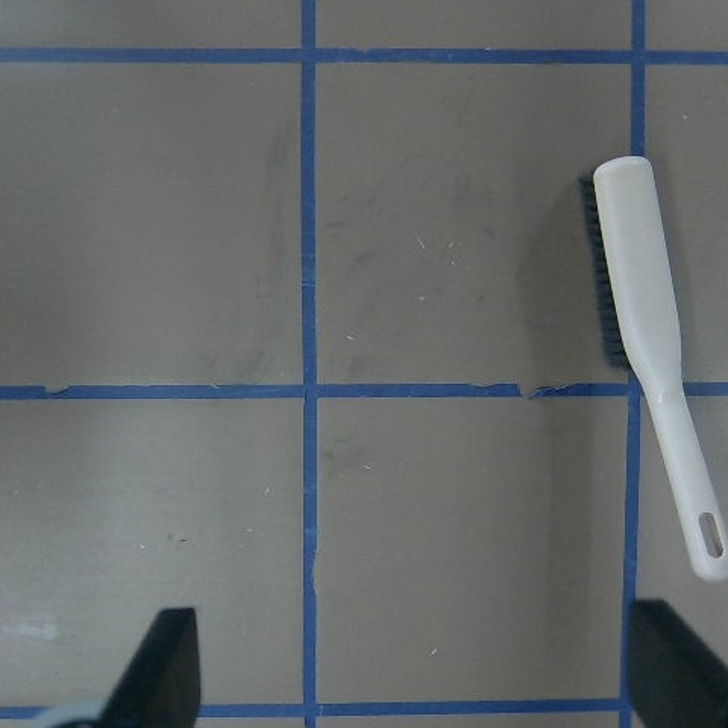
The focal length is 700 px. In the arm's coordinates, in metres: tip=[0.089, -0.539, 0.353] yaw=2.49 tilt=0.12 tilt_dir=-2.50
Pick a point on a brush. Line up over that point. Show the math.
Brush: pixel (636, 296)
Where the gripper would land: (361, 450)
Error right in the image ≈ 0.179 m
Error up in the image ≈ 0.103 m
Image right, in the arm's axes = (cos(yaw), sin(yaw)) = (cos(2.49), sin(2.49)) = (-0.795, 0.606)
Image up, in the arm's axes = (-sin(yaw), cos(yaw)) = (-0.606, -0.795)
Move = error right × image right + error up × image up = 0.179 × (-0.795, 0.606) + 0.103 × (-0.606, -0.795) = (-0.205, 0.027) m
Goal = tip + move = (0.089, -0.539) + (-0.205, 0.027) = (-0.116, -0.512) m
Length of the move = √((-0.205)² + 0.027²) = 0.207 m
Lined up to begin with (within 0.02 m)? 0.207 ≥ 0.02, so no
